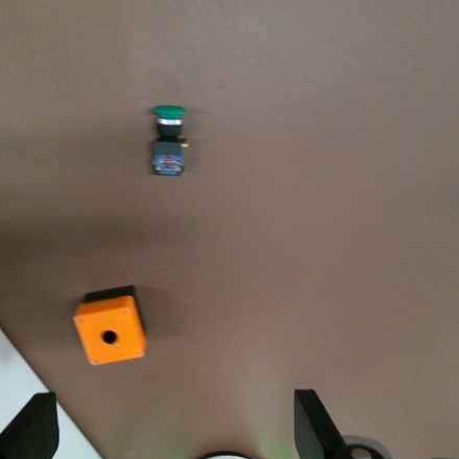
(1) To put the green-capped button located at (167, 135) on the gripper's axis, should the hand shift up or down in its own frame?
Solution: It's up.
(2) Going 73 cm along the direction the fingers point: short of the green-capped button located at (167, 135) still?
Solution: No.
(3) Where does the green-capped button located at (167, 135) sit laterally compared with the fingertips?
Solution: Close to 0.03 m to the left.
